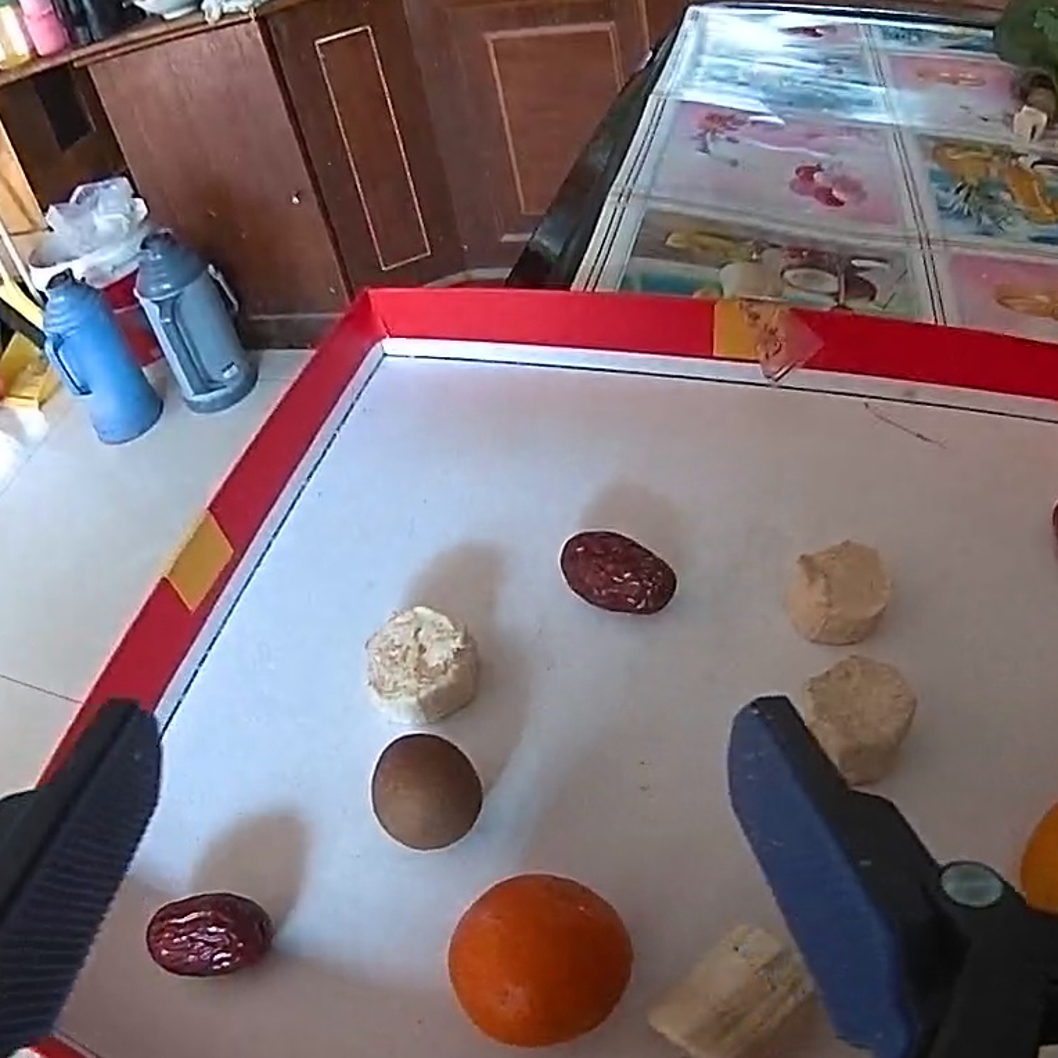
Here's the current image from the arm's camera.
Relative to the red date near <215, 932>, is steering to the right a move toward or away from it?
away from
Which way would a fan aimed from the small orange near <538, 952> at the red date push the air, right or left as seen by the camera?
left
